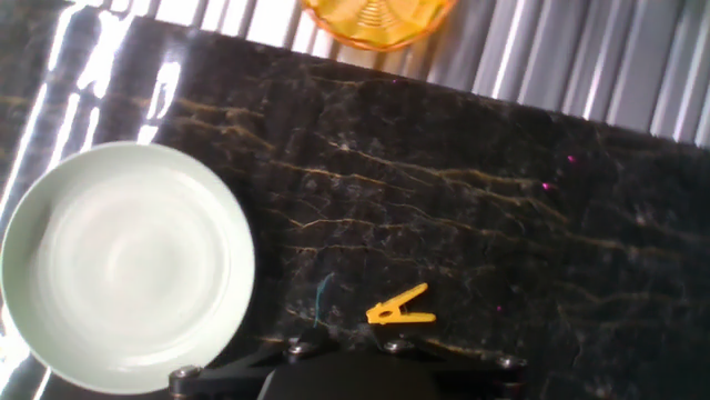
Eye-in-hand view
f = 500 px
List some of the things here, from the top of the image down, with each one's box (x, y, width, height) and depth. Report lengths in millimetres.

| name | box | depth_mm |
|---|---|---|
| white plate | [0, 142, 254, 252] | 405 |
| yellow clothespin | [366, 283, 70, 41] | 407 |

